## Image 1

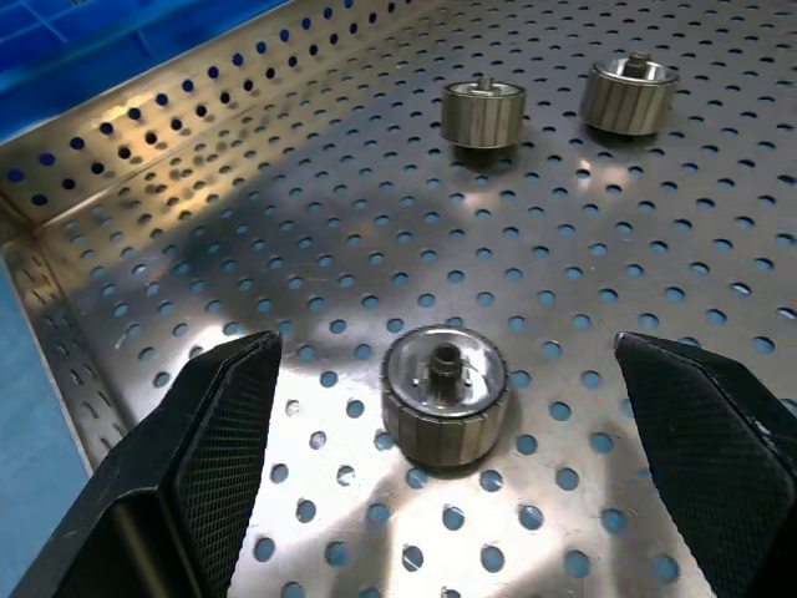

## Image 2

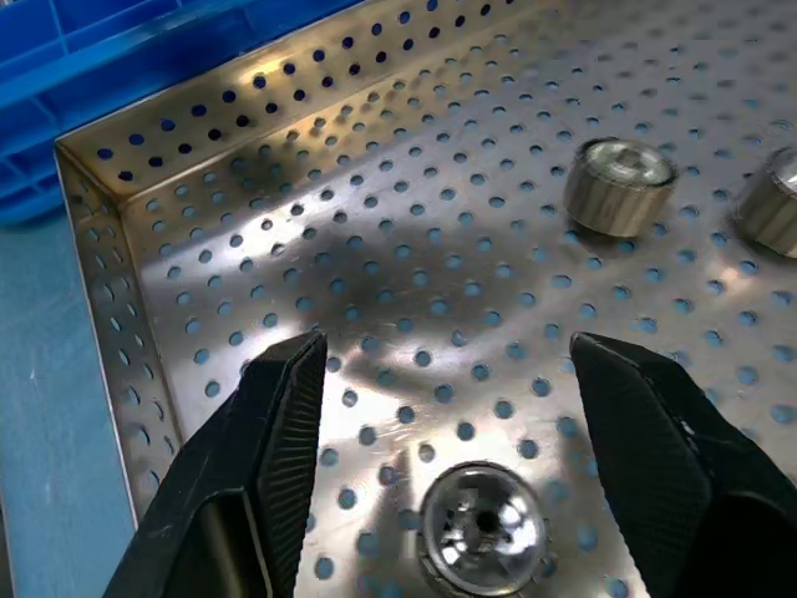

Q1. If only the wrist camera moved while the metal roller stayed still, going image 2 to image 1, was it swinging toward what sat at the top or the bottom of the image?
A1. The top

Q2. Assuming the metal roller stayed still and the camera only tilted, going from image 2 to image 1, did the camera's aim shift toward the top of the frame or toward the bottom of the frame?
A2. Toward the top of the frame

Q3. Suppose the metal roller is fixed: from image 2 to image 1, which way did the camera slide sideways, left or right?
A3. Right

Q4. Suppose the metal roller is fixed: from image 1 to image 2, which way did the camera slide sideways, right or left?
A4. Left

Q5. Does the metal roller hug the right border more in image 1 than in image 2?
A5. No

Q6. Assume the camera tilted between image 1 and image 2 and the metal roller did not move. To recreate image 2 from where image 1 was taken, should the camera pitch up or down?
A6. Down

